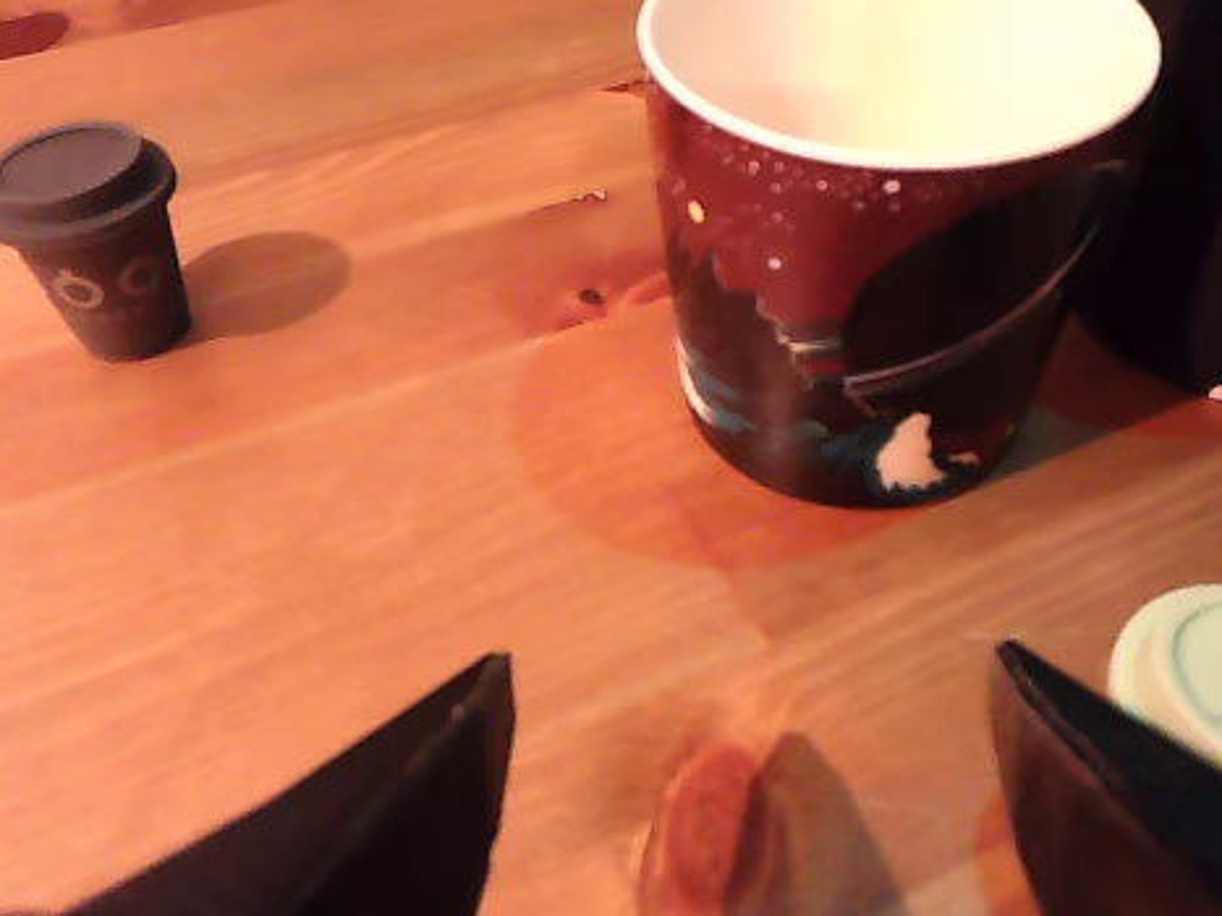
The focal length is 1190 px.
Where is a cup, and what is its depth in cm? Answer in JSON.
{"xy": [890, 100], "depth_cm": 23.6}
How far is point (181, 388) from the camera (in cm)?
24.6
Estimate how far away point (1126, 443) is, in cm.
23.4
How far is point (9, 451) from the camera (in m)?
0.233
